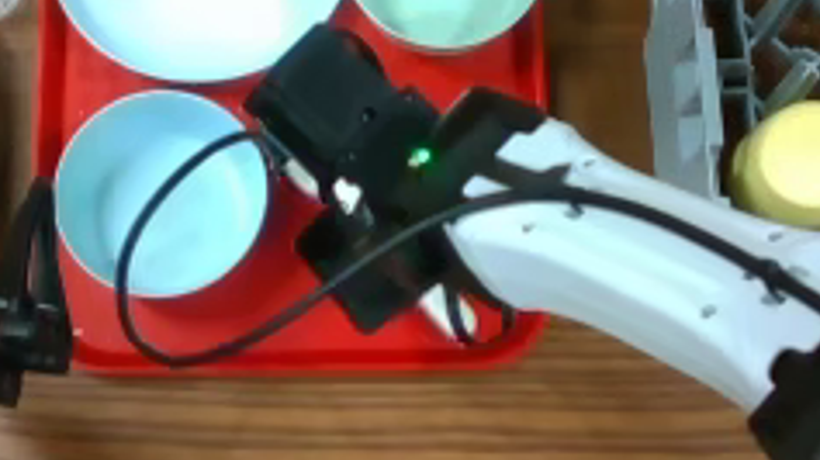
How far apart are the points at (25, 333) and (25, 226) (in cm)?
4.9
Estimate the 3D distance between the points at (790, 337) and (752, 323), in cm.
1.5
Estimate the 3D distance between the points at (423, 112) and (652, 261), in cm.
18.6
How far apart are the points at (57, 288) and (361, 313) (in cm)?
16.3
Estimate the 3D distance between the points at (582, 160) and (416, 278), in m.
0.093
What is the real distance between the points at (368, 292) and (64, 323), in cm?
16.4
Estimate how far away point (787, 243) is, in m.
0.508
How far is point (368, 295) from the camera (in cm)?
80.7
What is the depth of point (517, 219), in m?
0.589
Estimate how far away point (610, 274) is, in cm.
54.5
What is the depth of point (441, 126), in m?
0.654
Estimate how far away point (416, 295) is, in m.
0.810
